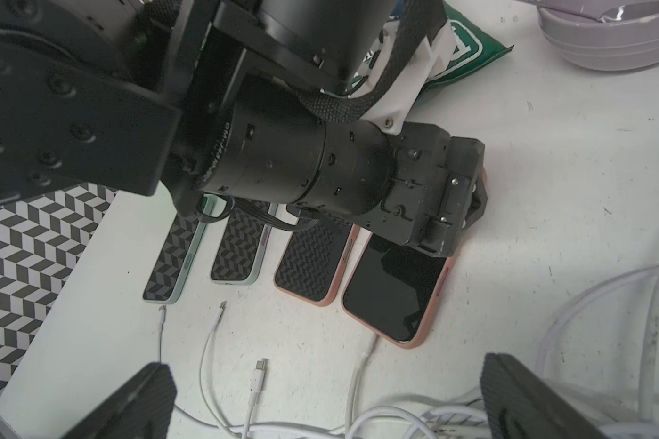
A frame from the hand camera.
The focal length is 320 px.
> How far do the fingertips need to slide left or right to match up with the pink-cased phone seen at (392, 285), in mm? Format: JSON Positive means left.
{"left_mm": -71}
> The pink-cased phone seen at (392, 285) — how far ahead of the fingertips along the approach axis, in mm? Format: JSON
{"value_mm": 120}
